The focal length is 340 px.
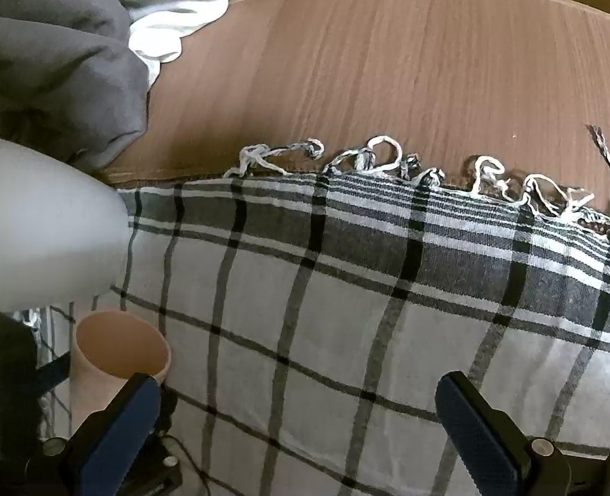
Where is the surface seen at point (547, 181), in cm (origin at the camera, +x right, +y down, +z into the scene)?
(12.4, -3.7, 13.8)

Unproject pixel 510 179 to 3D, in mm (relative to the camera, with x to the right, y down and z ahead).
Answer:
(107, -38, 150)

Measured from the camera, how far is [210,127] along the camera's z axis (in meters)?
0.245

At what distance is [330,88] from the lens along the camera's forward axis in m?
0.205

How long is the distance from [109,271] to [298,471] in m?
0.219

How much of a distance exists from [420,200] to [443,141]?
0.129 feet

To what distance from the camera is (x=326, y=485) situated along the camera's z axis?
0.167 m

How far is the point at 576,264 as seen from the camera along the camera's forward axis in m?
0.128

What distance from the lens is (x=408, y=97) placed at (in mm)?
181

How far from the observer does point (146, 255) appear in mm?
249

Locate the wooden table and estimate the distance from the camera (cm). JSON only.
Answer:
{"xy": [428, 77], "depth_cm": 17.7}

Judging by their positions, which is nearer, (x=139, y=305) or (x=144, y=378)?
(x=144, y=378)

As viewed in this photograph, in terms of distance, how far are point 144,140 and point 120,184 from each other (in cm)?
4.8

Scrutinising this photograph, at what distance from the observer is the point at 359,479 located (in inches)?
6.29

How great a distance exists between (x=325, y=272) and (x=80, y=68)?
261mm

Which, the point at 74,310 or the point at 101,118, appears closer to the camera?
the point at 101,118

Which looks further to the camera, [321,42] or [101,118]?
[101,118]

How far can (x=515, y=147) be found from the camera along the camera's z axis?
0.152 m
